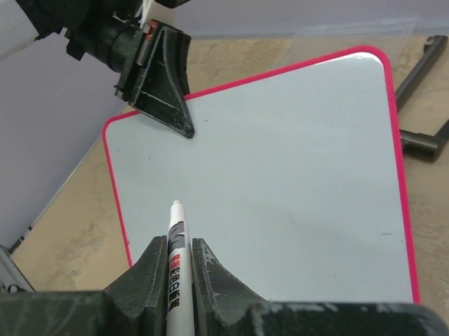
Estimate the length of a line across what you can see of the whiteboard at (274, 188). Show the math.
Real size ≈ 34.0 cm
Edges: (118, 208), (402, 172)
Apparent size = √((402 - 118)² + (208 - 172)²) = 286 px
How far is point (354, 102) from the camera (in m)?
0.308
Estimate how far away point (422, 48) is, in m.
0.503
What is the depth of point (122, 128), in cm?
44.5
